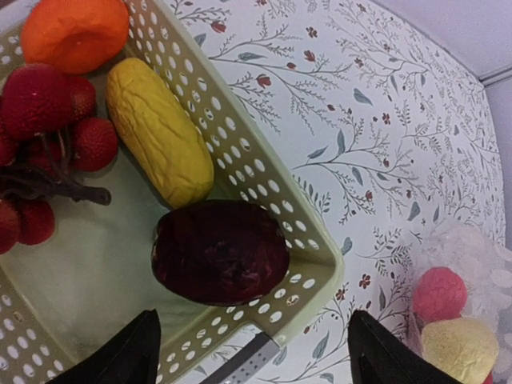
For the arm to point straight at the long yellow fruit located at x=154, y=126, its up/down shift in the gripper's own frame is 2 inches up.
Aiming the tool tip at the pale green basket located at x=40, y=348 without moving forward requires 6 inches left and 3 inches down.
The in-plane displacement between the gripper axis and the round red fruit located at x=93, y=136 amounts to 4 inches left and 2 inches up.
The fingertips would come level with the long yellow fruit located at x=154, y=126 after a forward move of 4 inches.
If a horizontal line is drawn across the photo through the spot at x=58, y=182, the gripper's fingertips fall below it.
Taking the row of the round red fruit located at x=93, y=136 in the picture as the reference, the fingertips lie below it.
